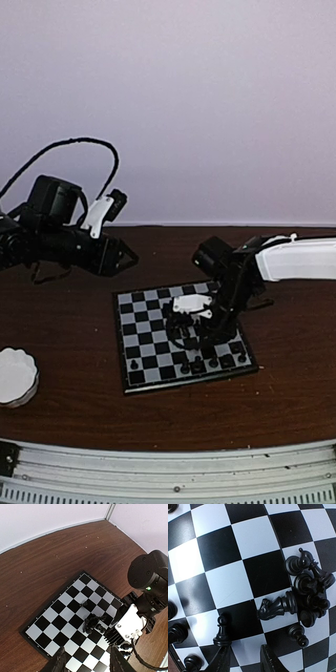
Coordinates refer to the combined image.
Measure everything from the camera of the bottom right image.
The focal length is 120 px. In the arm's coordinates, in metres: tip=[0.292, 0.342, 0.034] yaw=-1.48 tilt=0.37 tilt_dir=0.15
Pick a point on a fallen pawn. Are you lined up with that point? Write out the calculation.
Fallen pawn: pixel (299, 635)
Going straight down, the gripper lands at: (245, 647)
Error right in the picture ~ 0.044 m
Error up in the picture ~ 0.016 m
Picture right, in the arm's axes = (cos(yaw), sin(yaw)) = (cos(-1.48), sin(-1.48)) = (0.091, -0.996)
Picture up, in the arm's axes = (-sin(yaw), cos(yaw)) = (0.996, 0.091)
Move = error right * picture right + error up * picture up = 0.044 * (0.091, -0.996) + 0.016 * (0.996, 0.091) = (0.020, -0.042) m
New position = tip + move = (0.292, 0.342) + (0.020, -0.042) = (0.312, 0.300) m
Distance to move = sqrt(0.020**2 + (-0.042)**2) = 0.047 m
Lined up (within 0.02 m)? 0.047 >= 0.02, so no
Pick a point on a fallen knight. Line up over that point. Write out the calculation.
Fallen knight: pixel (274, 607)
Going straight down, the gripper lands at: (245, 647)
Error right in the picture ~ 0.022 m
Error up in the picture ~ 0.040 m
Picture right, in the arm's axes = (cos(yaw), sin(yaw)) = (cos(-1.48), sin(-1.48)) = (0.091, -0.996)
Picture up, in the arm's axes = (-sin(yaw), cos(yaw)) = (0.996, 0.091)
Move = error right * picture right + error up * picture up = 0.022 * (0.091, -0.996) + 0.040 * (0.996, 0.091) = (0.042, -0.018) m
New position = tip + move = (0.292, 0.342) + (0.042, -0.018) = (0.334, 0.324) m
Distance to move = sqrt(0.042**2 + (-0.018)**2) = 0.046 m
Lined up to begin with (within 0.02 m)? 0.046 >= 0.02, so no
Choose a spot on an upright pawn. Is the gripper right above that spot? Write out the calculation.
Upright pawn: pixel (222, 631)
Going straight down, the gripper lands at: (245, 647)
Error right in the picture ~ -0.018 m
Error up in the picture ~ 0.019 m
Picture right, in the arm's axes = (cos(yaw), sin(yaw)) = (cos(-1.48), sin(-1.48)) = (0.091, -0.996)
Picture up, in the arm's axes = (-sin(yaw), cos(yaw)) = (0.996, 0.091)
Move = error right * picture right + error up * picture up = -0.018 * (0.091, -0.996) + 0.019 * (0.996, 0.091) = (0.017, 0.020) m
New position = tip + move = (0.292, 0.342) + (0.017, 0.020) = (0.309, 0.362) m
Distance to move = sqrt(0.017**2 + 0.020**2) = 0.026 m
Lined up (within 0.02 m)? 0.026 >= 0.02, so no
